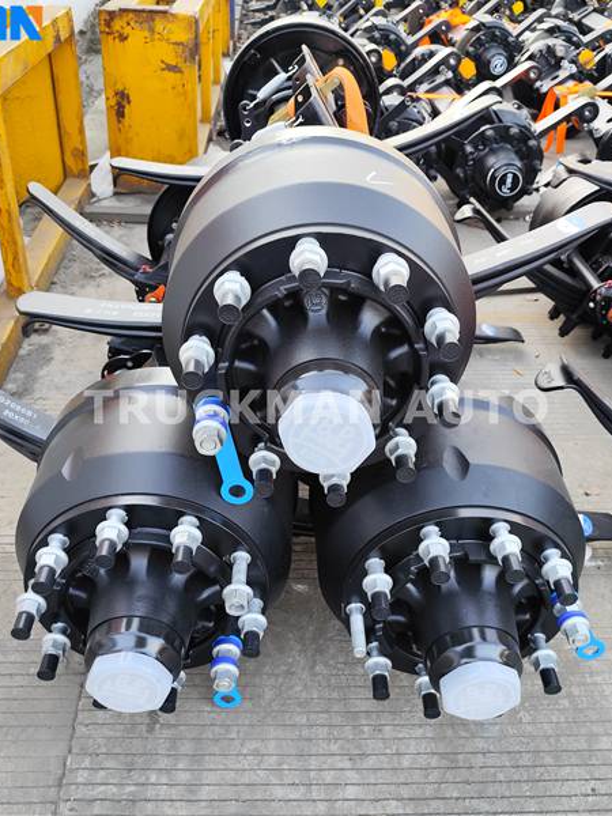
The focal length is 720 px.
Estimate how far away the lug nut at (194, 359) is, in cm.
92.4
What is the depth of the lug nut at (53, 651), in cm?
113.8
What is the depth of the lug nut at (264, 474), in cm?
102.4
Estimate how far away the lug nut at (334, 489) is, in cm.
103.8
